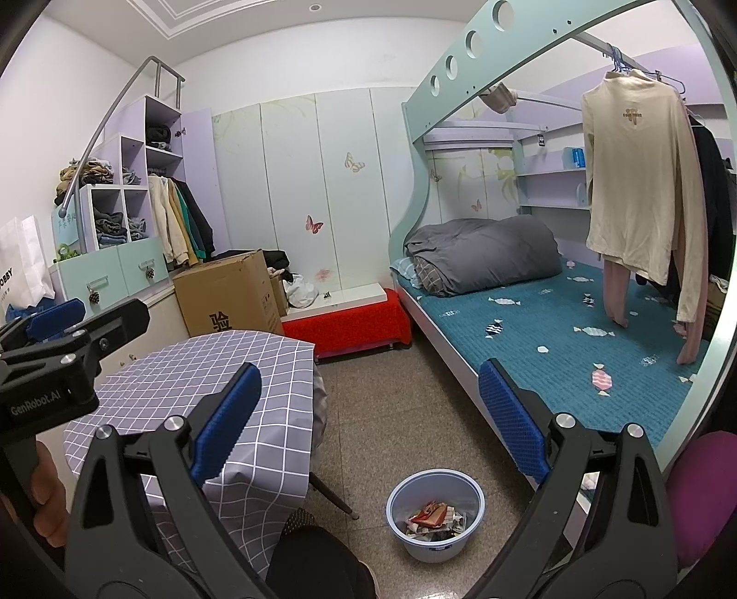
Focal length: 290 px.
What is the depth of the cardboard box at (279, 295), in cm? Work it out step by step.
True size ≈ 25.0 cm
Edges: (275, 277), (285, 315)
Size in the image = √((285 - 275)² + (315 - 277)²) = 39 px
Depth = focal length × true size / size in the image = 290 × 25.0 / 39 = 185.9 cm
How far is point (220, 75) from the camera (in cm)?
152.1
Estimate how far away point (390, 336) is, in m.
1.812
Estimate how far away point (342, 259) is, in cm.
201.1
